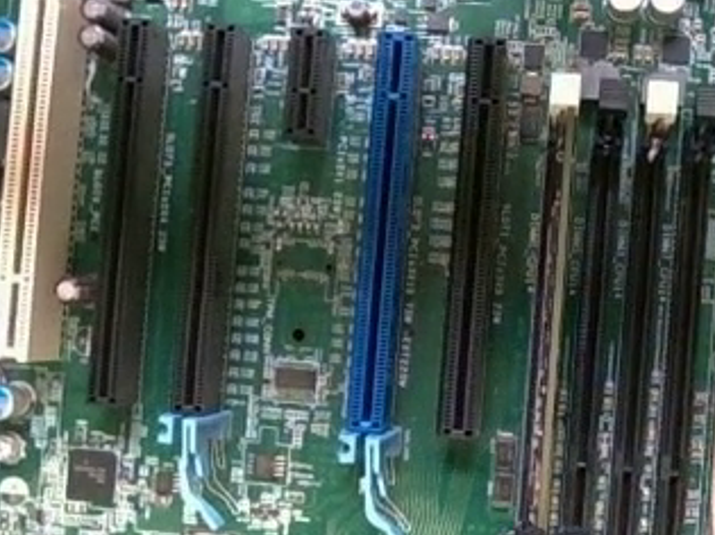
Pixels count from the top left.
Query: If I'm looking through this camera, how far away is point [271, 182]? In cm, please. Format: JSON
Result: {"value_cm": 21.6}
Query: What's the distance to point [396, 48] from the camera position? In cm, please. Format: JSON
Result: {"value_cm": 20.3}
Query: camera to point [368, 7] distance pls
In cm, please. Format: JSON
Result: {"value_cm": 21.3}
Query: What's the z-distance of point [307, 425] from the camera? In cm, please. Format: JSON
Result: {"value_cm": 21.0}
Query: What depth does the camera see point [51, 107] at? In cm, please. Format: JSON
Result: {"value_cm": 21.3}
